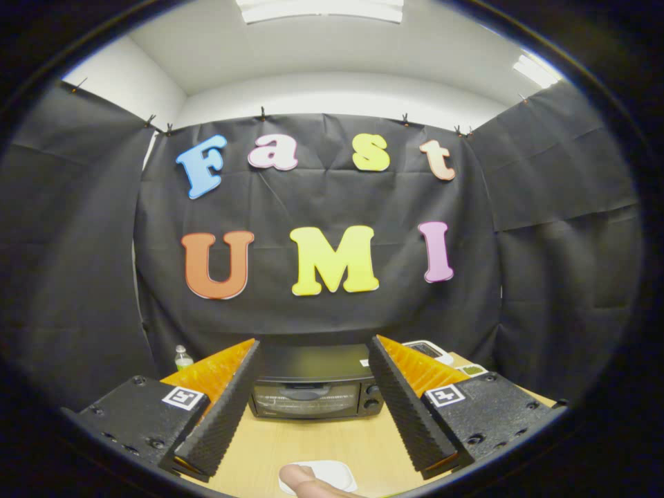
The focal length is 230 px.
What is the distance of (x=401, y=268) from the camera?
916 millimetres

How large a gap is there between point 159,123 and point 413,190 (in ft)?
4.915

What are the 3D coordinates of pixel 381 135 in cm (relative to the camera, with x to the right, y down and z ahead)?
(28.6, -72.8, 109.4)

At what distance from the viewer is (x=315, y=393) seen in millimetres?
399

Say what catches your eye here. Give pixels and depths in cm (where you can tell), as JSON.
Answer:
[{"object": "oven", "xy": [315, 386], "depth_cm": 40.7}, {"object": "white plate", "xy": [337, 472]}]

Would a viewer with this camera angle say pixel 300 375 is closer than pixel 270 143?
Yes

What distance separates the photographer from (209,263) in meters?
0.810

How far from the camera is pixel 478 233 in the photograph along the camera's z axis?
100.4 cm

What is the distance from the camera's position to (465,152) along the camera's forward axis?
3.634ft

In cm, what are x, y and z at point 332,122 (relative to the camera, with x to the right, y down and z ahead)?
(1.7, -80.3, 106.3)

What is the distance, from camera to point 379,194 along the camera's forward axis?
1003mm

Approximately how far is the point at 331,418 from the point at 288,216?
33.16 inches

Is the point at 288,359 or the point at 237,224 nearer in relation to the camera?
the point at 288,359

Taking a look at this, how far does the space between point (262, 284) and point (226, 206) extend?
41.6cm

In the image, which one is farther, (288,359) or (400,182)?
(400,182)

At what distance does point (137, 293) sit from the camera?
0.700m

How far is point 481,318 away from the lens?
0.922 metres

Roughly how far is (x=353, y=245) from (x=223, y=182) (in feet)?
2.176
